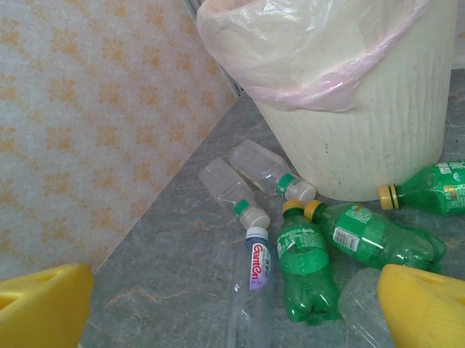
In image coordinates where y increases downward, which object has the smaller y value: the yellow cap at [388, 196] or the green bottle at [310, 289]? -> The yellow cap.
Suppose a gust pushed the yellow cap at [388, 196] rightward in the camera's view. Would that bring it nearer to the green bottle at [310, 289] side to side? -> No.
If you cut the photo vertically between the green bottle at [310, 289] and the yellow cap at [388, 196], would the yellow cap at [388, 196] be on the right-hand piece? -> Yes.
